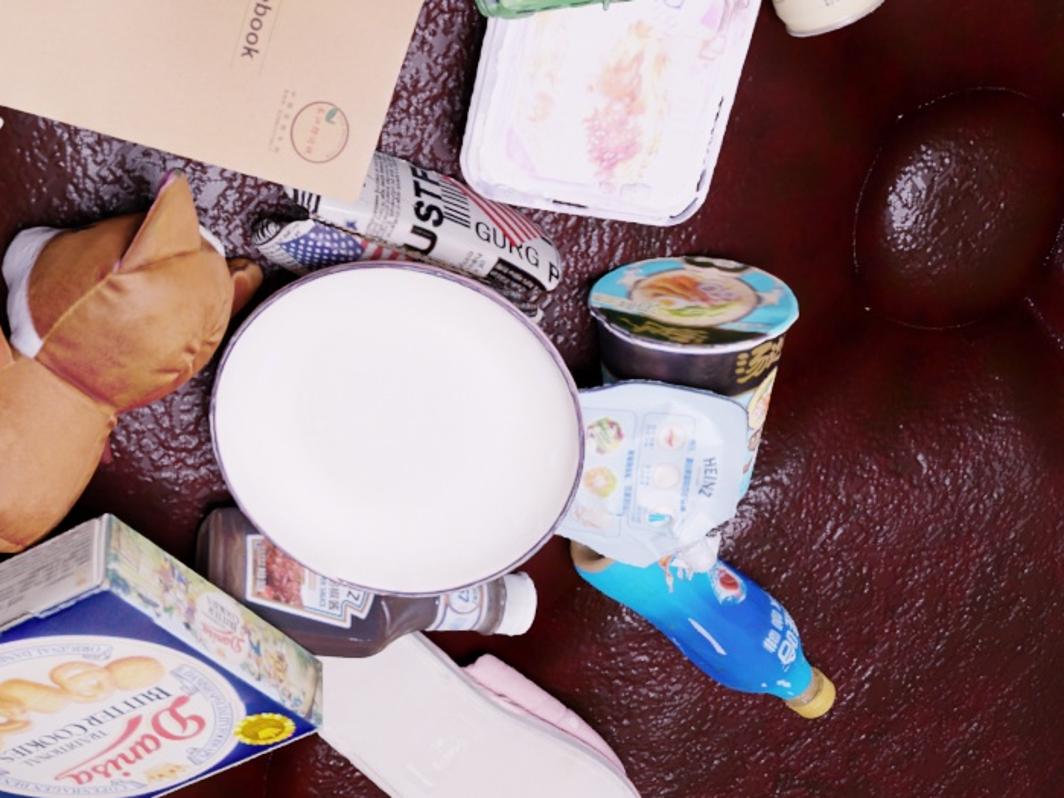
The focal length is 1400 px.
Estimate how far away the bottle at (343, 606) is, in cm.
78.9
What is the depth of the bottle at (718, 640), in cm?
86.8
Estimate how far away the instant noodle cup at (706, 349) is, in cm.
78.4
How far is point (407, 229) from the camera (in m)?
0.694
